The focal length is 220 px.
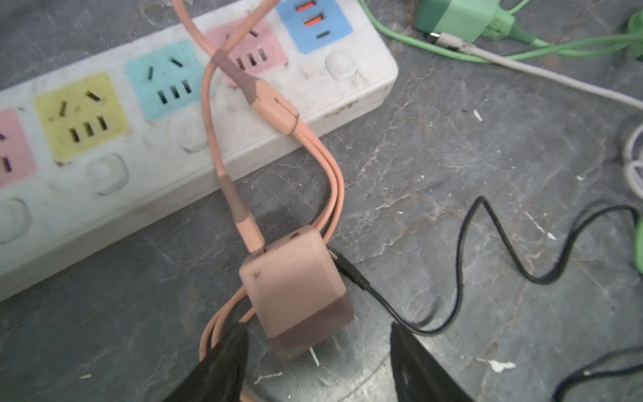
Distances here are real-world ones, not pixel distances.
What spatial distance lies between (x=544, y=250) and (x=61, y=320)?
0.937 feet

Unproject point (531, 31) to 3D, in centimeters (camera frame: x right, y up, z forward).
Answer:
(16.9, 12.8, 17.9)

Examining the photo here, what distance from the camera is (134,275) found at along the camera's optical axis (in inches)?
4.88

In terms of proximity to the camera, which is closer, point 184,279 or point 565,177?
point 184,279

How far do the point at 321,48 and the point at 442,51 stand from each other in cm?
9.9

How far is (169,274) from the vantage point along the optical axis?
0.412ft

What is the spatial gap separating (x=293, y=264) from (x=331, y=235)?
3.6 centimetres

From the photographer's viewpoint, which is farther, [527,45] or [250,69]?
[527,45]

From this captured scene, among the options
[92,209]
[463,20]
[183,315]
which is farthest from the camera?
[463,20]

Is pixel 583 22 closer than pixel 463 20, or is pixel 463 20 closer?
pixel 463 20

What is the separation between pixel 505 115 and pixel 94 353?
0.944 feet

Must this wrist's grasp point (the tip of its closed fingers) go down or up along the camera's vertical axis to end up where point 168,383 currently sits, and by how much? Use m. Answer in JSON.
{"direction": "down", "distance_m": 0.037}

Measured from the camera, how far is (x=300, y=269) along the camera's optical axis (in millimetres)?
104

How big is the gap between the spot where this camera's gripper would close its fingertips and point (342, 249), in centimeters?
5.0

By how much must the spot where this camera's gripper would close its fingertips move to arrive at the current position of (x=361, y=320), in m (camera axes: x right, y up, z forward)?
(0.024, -0.013, 0.035)

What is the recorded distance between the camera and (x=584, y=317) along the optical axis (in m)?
0.14

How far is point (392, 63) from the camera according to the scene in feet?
0.42

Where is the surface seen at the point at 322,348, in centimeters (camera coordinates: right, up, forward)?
(0.2, -7.6, 12.6)

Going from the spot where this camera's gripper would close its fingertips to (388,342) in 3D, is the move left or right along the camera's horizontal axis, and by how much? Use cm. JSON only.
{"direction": "right", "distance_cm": 4.0}

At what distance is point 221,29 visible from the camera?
0.12 metres

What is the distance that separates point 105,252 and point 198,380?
0.11 metres

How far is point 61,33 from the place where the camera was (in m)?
0.14

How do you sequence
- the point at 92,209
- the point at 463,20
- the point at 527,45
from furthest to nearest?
the point at 527,45, the point at 463,20, the point at 92,209

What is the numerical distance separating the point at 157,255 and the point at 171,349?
4.8 cm

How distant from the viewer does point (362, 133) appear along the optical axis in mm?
151

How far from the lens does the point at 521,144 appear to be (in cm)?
16.0

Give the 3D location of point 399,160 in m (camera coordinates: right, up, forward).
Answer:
(0.054, 0.027, 0.150)
